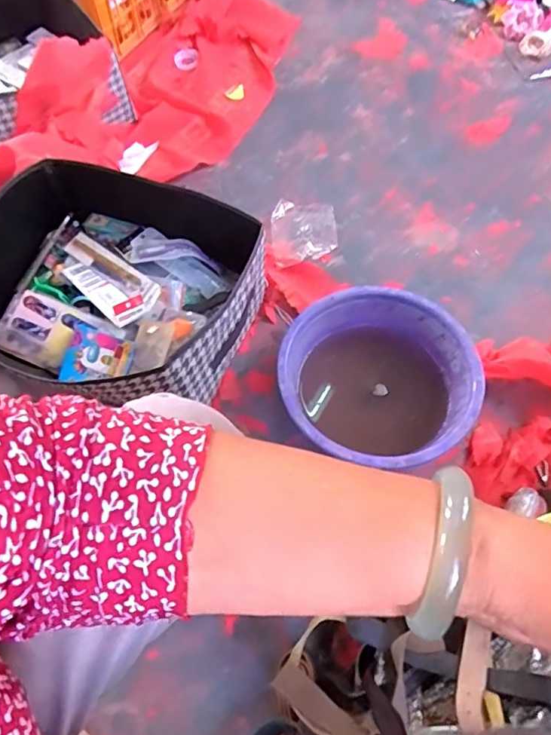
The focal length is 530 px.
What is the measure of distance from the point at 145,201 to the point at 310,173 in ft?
1.26

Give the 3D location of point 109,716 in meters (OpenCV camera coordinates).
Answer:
(-0.210, 0.441, 0.667)

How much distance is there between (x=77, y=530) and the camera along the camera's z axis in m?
0.23

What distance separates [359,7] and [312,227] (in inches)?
33.85

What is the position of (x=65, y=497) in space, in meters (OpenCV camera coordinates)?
(-0.089, 0.055, 0.225)

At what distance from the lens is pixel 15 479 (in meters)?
0.21

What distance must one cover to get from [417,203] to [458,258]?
0.502 feet

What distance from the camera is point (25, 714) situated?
0.25 metres

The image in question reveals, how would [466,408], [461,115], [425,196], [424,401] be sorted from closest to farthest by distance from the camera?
[466,408]
[424,401]
[425,196]
[461,115]

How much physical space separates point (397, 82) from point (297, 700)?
1303mm

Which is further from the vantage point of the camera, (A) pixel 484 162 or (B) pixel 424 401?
(A) pixel 484 162

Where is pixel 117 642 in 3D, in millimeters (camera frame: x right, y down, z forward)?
(-101, 175, 335)

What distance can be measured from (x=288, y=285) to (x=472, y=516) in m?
0.76

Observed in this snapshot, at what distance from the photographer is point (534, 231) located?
105.5cm

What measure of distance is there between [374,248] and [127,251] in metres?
0.46

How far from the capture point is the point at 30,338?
2.787 feet

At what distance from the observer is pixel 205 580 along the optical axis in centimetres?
23.5

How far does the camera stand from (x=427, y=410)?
861mm

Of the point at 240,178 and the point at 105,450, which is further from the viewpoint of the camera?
the point at 240,178

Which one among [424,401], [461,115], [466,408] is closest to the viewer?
[466,408]

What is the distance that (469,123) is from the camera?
1214mm

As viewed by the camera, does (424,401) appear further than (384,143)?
No

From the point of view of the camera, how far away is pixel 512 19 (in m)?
1.36
